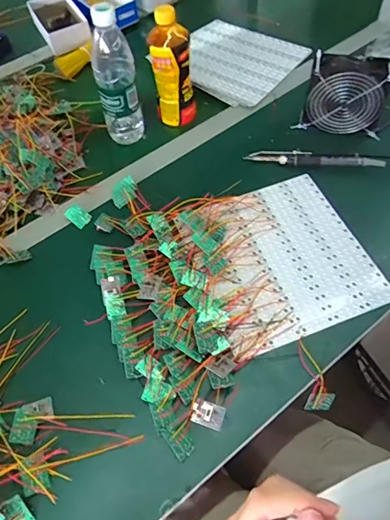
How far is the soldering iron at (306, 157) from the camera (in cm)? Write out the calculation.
Opposite edges: (243, 159), (384, 159)
Physical span across the line of sight ~ 22.5 cm
Span in the image = 384 - 243 = 141 px
Focal length ~ 410 px
Depth = focal length * physical span / span in the image = 410 * 22.5 / 141 = 65.4 cm
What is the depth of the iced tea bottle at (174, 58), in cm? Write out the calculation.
Opposite edges: (165, 4), (176, 127)
Physical span across the line of sight ~ 20.6 cm
Span in the image = sqrt((176 - 165)**2 + (127 - 4)**2) = 123 px
Depth = focal length * physical span / span in the image = 410 * 20.6 / 123 = 68.7 cm
